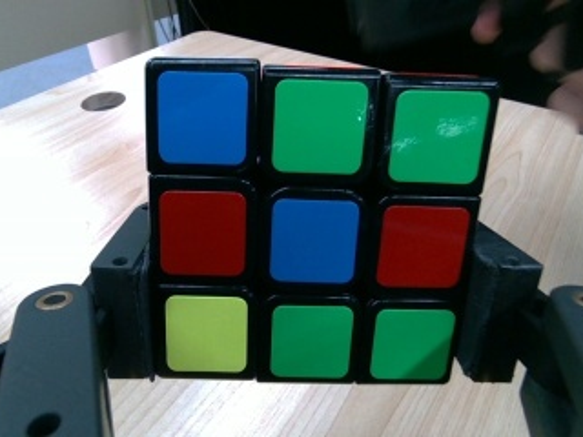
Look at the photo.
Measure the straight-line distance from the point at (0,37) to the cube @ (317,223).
Around 173.7 cm.
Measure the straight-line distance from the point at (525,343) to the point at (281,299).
Around 4.5 cm.
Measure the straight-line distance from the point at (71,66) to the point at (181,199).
Around 247.6 cm.
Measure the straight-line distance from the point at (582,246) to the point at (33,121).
Around 49.0 cm.
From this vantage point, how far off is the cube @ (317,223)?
Around 7.6 cm.
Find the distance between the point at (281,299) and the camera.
Around 7.9 cm.
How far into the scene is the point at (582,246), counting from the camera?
Around 27.7 cm.
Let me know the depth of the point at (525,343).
Around 7.6 cm.
